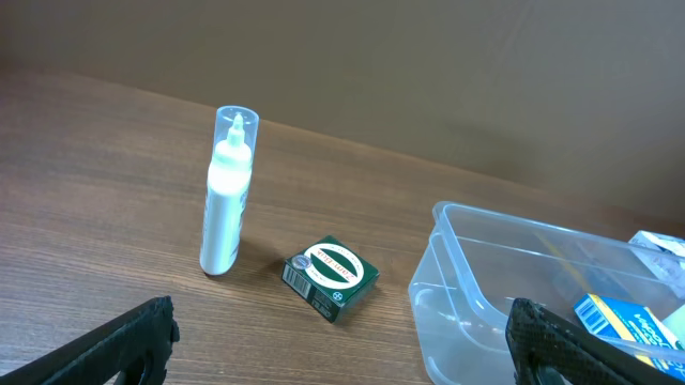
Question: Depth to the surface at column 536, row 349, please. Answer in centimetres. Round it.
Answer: 8 centimetres from the camera.

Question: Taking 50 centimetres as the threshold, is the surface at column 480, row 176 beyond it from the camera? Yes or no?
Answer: yes

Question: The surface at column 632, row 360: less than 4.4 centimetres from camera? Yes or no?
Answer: no

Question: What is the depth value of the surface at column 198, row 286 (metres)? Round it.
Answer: Looks like 0.28 metres.

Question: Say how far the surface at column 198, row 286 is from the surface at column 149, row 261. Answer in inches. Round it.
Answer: About 2 inches, straight-line.

